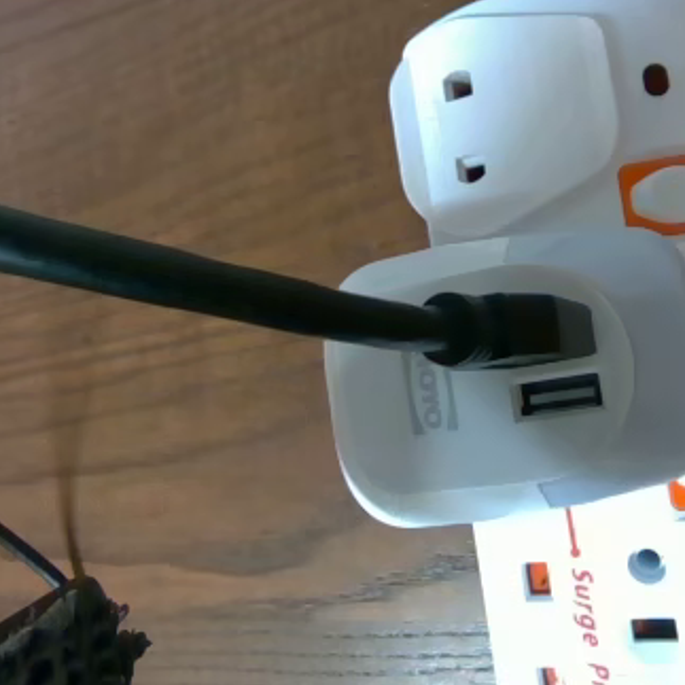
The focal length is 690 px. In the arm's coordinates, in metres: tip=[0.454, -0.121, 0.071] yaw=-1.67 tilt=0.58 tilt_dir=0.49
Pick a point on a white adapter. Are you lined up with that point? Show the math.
White adapter: at (471, 444)
Spot straight below the gripper: (522, 539)
Offset right in the image ≈ 0.000 m
Offset up in the image ≈ 0.022 m
Image right, in the arm's axes = (cos(yaw), sin(yaw)) = (cos(-1.67), sin(-1.67)) = (-0.099, -0.995)
Image up, in the arm's axes = (-sin(yaw), cos(yaw)) = (0.995, -0.099)
Move = offset right × image right + offset up × image up = 0.000 × (-0.099, -0.995) + 0.022 × (0.995, -0.099) = (0.022, -0.002) m
Target = tip + move = (0.454, -0.121) + (0.022, -0.002) = (0.476, -0.123) m
Distance to move = √(0.022² + (-0.002)²) = 0.022 m
Lined up (within 0.02 m)? 0.022 ≥ 0.02, so no
